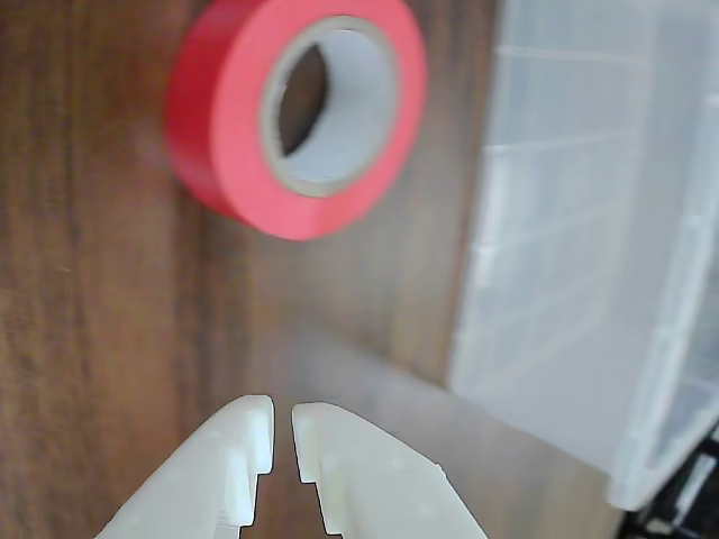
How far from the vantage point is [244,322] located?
0.163 metres
